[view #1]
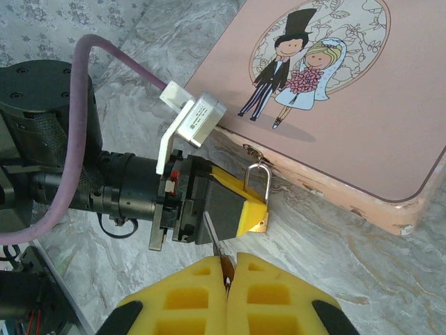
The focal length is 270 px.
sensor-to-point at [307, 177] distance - 21 cm
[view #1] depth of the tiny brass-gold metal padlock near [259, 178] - 31 cm
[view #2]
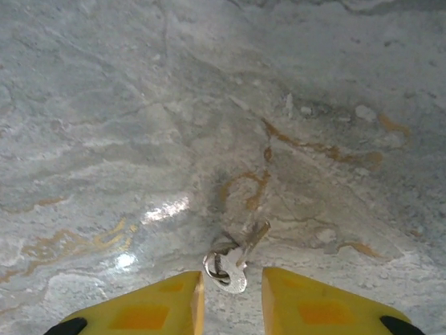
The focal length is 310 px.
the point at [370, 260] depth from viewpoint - 10 cm
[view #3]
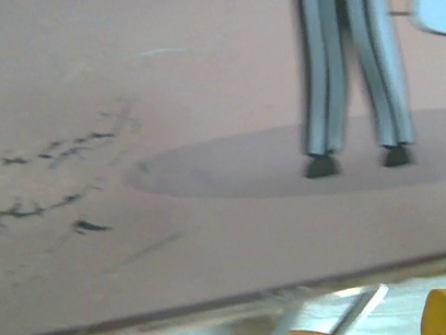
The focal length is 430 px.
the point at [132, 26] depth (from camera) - 6 cm
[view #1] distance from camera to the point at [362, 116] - 18 cm
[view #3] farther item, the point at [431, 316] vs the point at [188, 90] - the point at [431, 316]
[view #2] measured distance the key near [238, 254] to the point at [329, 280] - 3 cm
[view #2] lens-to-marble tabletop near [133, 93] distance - 9 cm
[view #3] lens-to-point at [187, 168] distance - 6 cm
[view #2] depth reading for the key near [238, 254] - 11 cm
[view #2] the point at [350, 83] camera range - 8 cm
